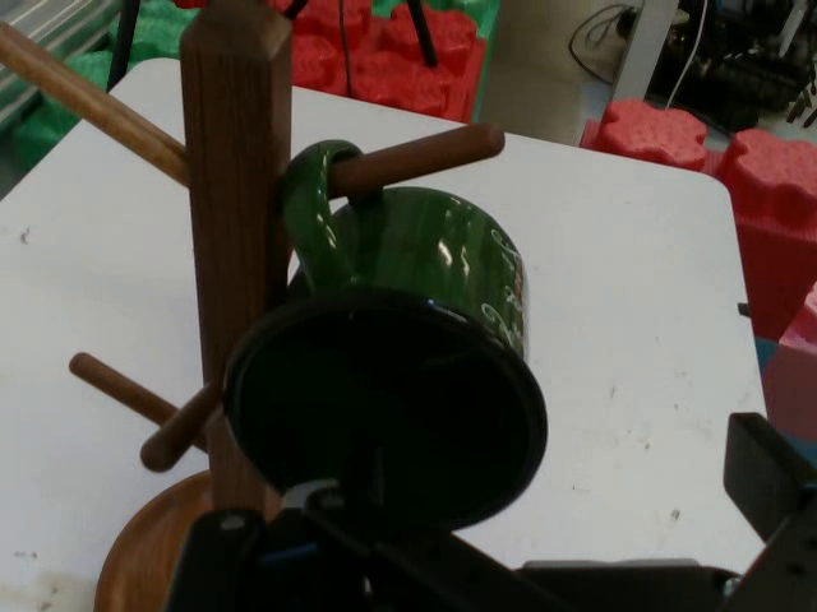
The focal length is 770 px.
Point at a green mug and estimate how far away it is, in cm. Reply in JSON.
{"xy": [392, 375], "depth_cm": 23.1}
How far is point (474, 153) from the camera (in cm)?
18.5
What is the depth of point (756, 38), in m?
1.995
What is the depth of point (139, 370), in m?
0.506
